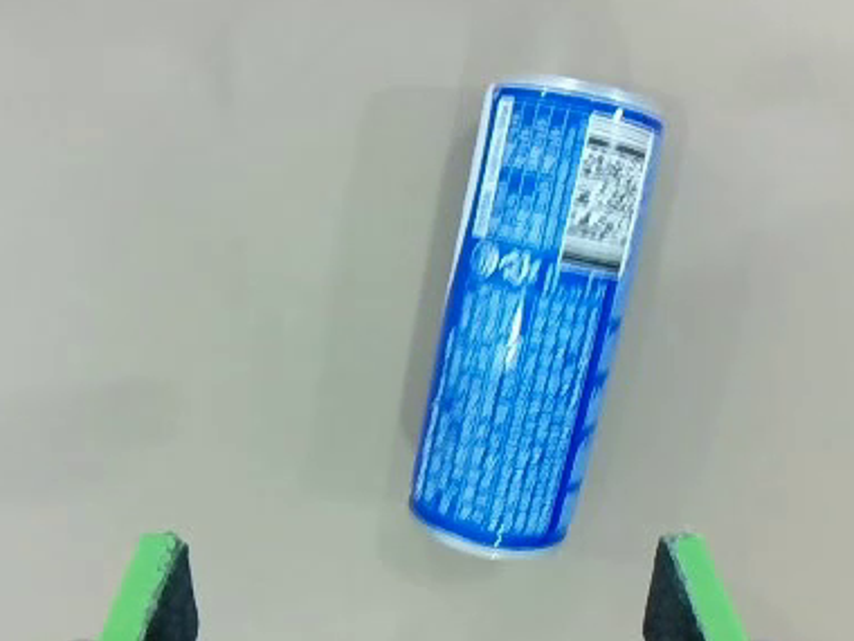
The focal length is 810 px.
Figure out the length of the blue can. Report lengths in millimetres.
135 millimetres
The blue can @ (535,345) from the table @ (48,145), distance, in millimetres?
180 millimetres
checking depth order, the table or the blue can nearer the camera?
The blue can
What's the grasp width for the blue can, in millimetres?
50 millimetres
